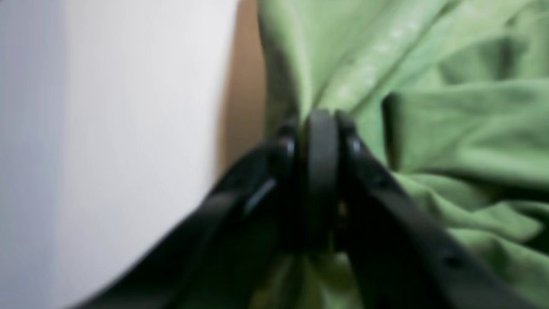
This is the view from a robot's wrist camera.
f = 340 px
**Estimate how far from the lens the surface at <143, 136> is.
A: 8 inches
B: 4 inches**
A

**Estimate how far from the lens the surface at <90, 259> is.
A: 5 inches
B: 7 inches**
B

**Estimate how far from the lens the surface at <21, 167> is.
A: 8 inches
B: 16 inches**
A

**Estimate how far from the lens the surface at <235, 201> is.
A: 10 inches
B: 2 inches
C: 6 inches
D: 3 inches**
D

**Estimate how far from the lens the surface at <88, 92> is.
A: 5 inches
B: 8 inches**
B

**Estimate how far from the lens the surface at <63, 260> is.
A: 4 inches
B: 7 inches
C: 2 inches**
B

